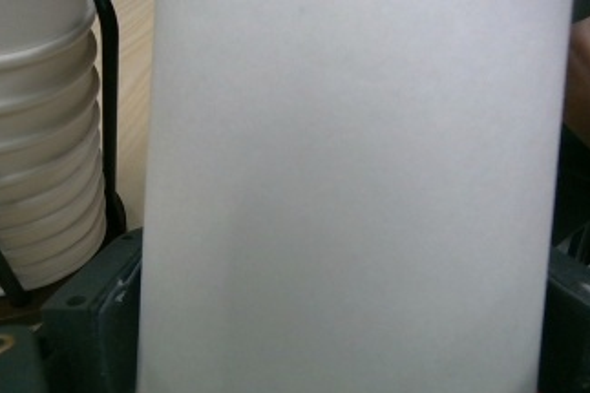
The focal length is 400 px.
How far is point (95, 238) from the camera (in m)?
0.201
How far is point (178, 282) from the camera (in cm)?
6.2
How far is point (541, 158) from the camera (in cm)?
6.0
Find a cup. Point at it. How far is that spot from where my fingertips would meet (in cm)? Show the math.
Where the fingertips would meet: at (317, 245), depth ≈ 11.4 cm
Cup: at (353, 220), depth ≈ 5.3 cm
Ahead = object depth − fingertip depth = 5.3 − 11.4 = -6.1 cm
Right of the fingertips ≈ 0.0 cm
Down from the fingertips ≈ -0.7 cm
Straight-line distance = √(ahead² + right² + down²) = √((-6.1)² + 0.0² + (-0.7)²) = 6.1 cm
